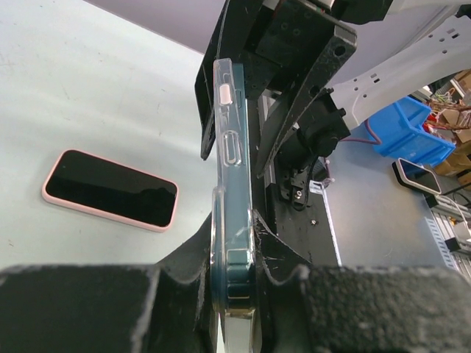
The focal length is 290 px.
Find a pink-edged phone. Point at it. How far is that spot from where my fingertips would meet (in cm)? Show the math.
Where the fingertips would meet: at (234, 212), depth ≈ 14.9 cm
Pink-edged phone: at (90, 184), depth ≈ 34.5 cm
Ahead = object depth - fingertip depth = 34.5 - 14.9 = 19.6 cm
Right of the fingertips ≈ -17.6 cm
Down from the fingertips ≈ -1.1 cm
Total distance = √(ahead² + right² + down²) = √(19.6² + (-17.6)² + (-1.1)²) = 26.4 cm
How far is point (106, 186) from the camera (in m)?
0.353
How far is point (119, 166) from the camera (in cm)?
37.7
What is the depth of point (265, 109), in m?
0.624
